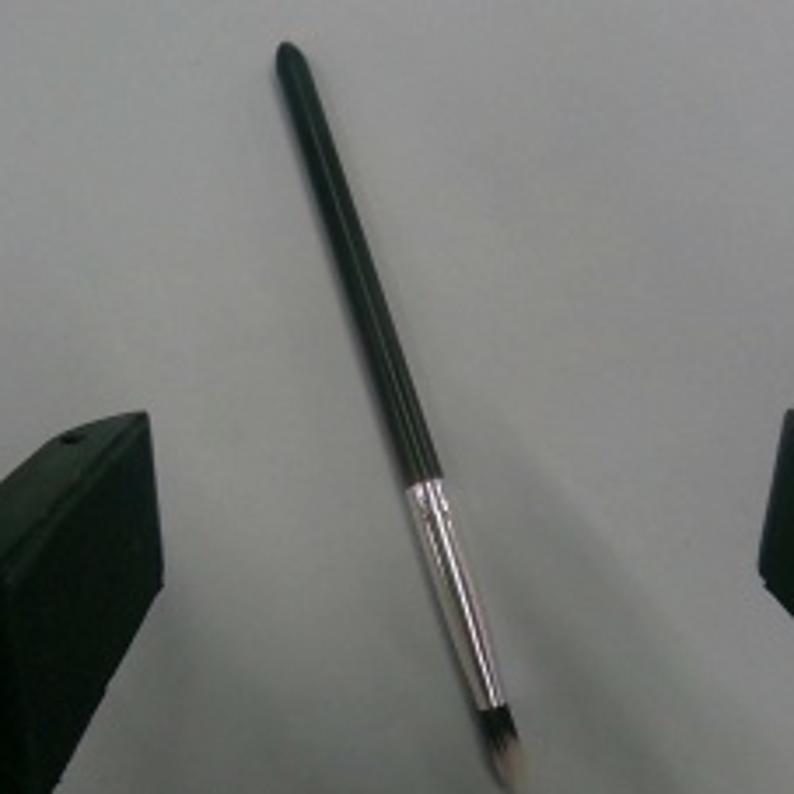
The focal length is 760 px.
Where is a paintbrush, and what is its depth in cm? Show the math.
Pixel: (397, 397)
Endpoints: (292, 47), (510, 778)
Size in the image = sqrt((510 - 292)^2 + (778 - 47)^2) = 763 px
Physical size: about 15.3 cm
Depth = focal length * physical size / size in the image = 760 * 15.3 / 763 = 15.2 cm
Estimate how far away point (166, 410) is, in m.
0.150
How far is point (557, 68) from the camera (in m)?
0.169
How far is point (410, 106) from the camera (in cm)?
16.7
